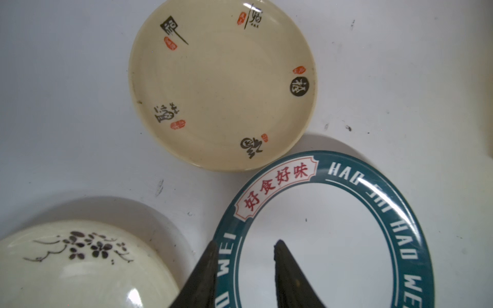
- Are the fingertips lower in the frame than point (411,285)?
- No.
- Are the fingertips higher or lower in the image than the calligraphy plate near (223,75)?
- In the image, the fingertips appear lower than the calligraphy plate near (223,75).
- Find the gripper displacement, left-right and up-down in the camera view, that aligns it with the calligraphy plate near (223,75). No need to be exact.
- Shift 20 mm to the left and 74 mm up.
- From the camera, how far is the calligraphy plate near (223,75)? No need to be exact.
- Looks like 154 mm.
